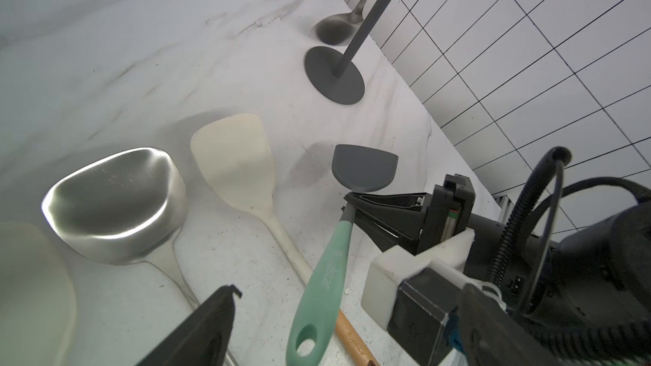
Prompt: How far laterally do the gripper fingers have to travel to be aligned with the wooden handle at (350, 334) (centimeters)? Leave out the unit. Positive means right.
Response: 1.6

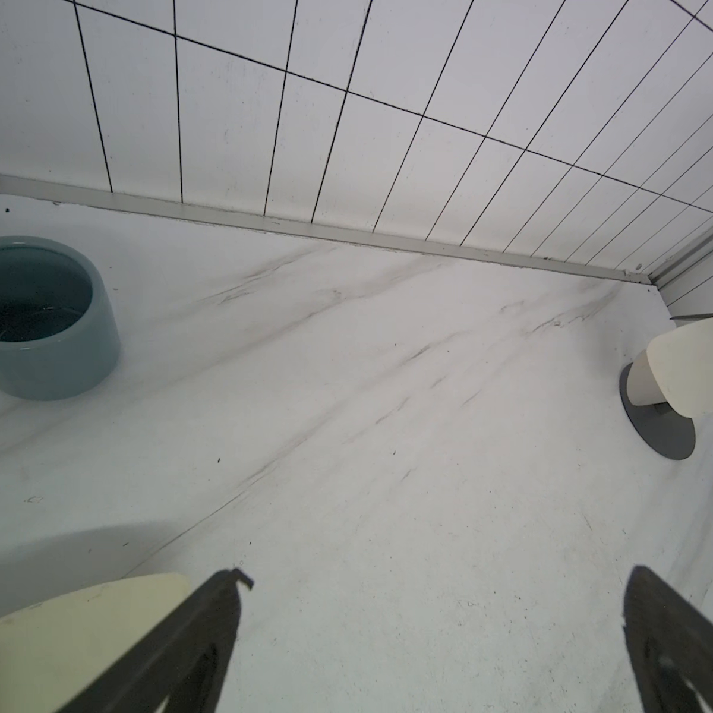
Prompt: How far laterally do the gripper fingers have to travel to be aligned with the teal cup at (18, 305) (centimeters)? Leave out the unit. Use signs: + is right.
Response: -26.9

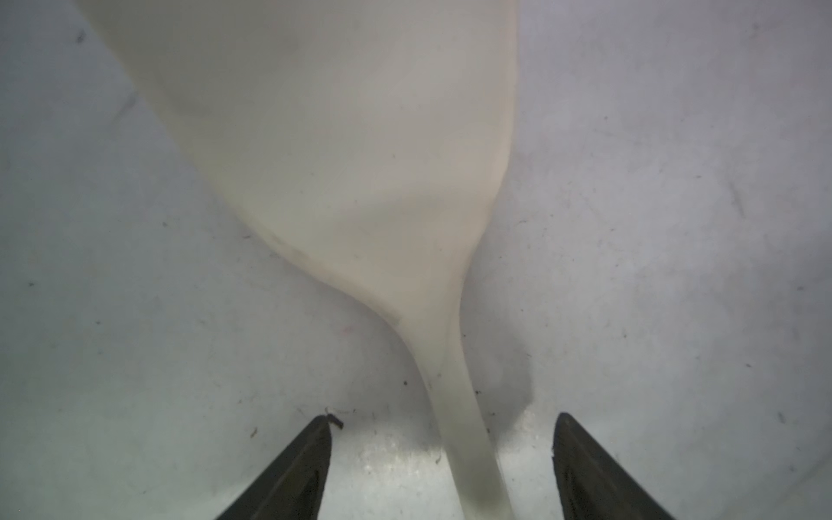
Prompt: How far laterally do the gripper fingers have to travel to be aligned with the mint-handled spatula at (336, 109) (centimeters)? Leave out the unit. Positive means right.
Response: -3.0

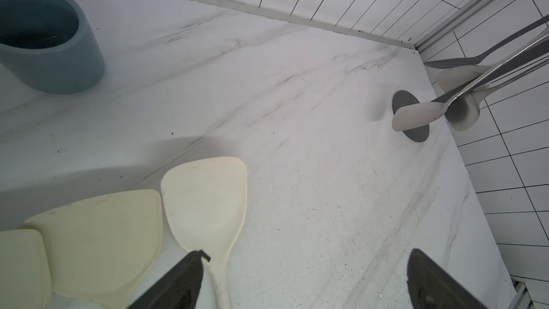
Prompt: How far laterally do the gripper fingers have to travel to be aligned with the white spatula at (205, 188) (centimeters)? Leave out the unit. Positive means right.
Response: -10.6

